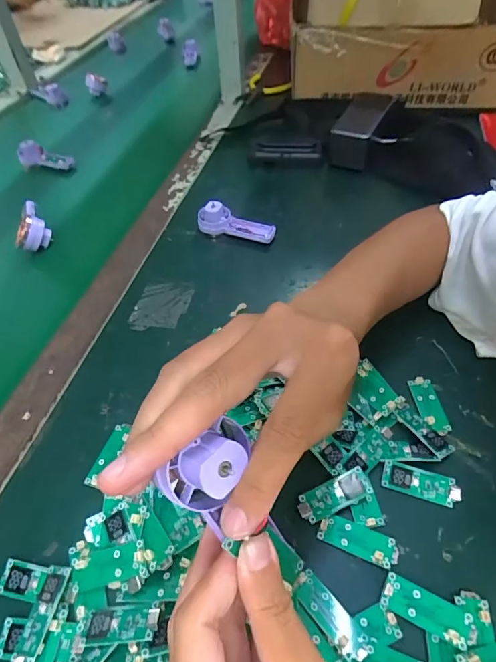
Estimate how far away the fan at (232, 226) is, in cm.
47.5
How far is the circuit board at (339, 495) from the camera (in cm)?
27.9
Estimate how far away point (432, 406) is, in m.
0.324
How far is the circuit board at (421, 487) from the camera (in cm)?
28.7
